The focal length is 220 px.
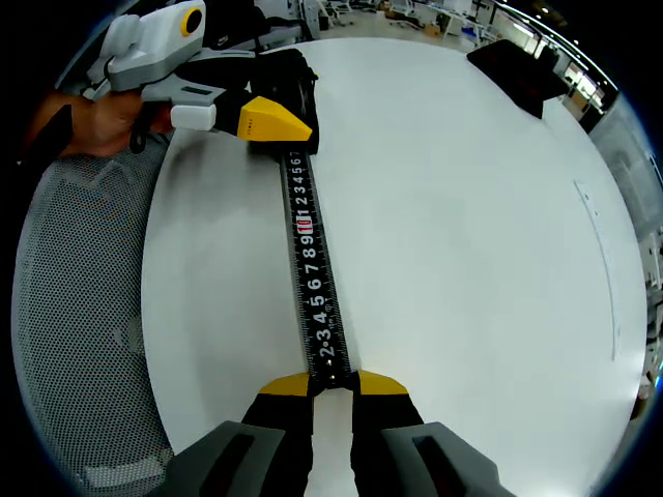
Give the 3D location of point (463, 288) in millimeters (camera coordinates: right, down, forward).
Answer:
(91, 17, 133)

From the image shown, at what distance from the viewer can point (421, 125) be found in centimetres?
17.7

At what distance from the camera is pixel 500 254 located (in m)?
0.138

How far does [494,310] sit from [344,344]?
0.115 m

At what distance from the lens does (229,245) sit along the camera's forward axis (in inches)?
5.92

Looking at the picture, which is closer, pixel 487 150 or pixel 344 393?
pixel 344 393

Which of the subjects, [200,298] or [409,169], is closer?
[200,298]

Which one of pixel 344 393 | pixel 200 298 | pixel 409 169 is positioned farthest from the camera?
pixel 409 169

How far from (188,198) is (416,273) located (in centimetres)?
20.6

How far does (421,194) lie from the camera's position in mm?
154

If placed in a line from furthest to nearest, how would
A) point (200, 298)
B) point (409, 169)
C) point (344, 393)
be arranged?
point (409, 169), point (200, 298), point (344, 393)

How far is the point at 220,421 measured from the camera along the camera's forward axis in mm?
114

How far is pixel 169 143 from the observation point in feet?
0.658

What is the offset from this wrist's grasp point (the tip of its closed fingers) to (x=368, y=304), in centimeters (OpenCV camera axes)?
(1.8, -3.6, 0.9)

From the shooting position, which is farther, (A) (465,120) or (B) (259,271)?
(A) (465,120)

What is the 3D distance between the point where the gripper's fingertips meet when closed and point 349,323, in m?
0.027

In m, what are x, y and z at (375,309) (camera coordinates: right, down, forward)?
(0.026, 0.028, 0.133)

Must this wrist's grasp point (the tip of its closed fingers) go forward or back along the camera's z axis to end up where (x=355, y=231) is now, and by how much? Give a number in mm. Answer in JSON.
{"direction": "forward", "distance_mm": 22}

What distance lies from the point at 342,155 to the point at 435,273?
11.9 cm

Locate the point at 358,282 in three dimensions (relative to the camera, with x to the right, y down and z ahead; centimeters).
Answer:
(1.6, 1.1, 13.8)

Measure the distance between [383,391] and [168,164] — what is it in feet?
0.981

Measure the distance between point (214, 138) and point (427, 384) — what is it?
0.986ft

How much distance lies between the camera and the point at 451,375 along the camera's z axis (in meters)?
0.118

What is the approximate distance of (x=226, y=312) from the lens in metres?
0.137

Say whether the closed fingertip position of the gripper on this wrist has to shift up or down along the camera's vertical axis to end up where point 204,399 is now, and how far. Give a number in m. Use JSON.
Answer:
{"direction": "down", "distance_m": 0.038}

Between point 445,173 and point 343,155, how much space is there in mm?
90

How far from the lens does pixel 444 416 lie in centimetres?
11.0
